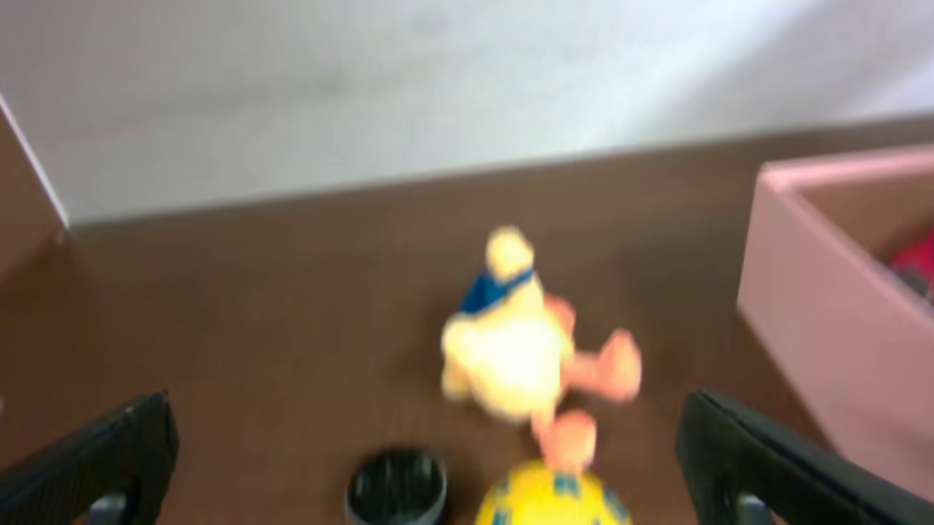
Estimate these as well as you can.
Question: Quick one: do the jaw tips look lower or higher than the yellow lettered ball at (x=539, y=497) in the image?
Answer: The jaw tips are higher in the image.

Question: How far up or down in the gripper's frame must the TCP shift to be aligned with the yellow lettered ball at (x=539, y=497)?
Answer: Shift 12.6cm down.

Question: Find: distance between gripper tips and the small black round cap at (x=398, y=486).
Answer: approx 19.7cm

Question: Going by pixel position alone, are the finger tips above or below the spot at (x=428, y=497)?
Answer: In the image, the finger tips are above the spot at (x=428, y=497).

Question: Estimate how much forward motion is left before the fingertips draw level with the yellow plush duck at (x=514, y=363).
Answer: 16.0cm in the pointing direction.

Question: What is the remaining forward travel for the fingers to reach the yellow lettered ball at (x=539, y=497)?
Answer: About 8.0cm, forward only.

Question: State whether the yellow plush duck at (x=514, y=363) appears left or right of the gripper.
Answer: Easy: right.

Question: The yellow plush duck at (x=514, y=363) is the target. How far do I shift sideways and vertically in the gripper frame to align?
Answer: Move 4.6cm right and 12.1cm down.

